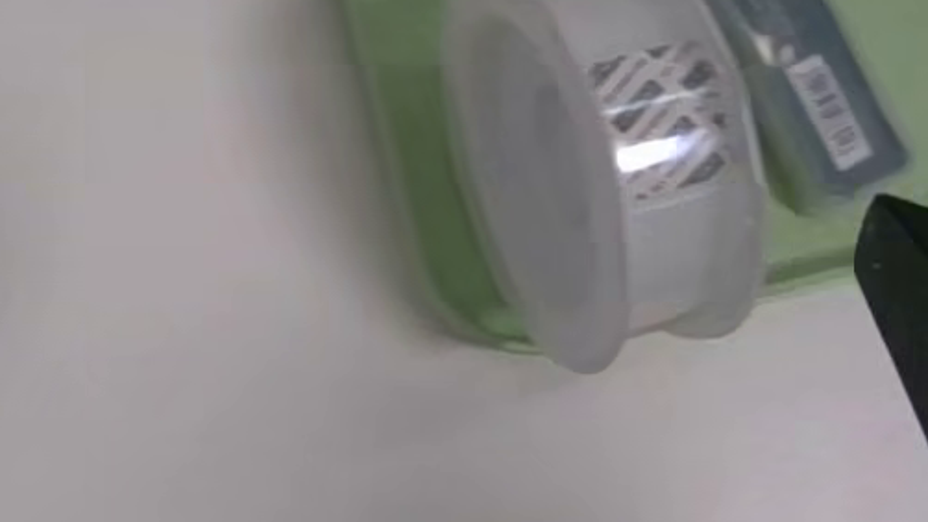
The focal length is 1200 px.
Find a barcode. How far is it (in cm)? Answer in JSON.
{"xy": [810, 74], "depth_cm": 35.0}
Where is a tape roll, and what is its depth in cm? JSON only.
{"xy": [605, 134], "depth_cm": 24.7}
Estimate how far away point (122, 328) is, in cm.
32.9
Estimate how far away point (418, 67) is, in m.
0.349
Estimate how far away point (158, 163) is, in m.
0.336
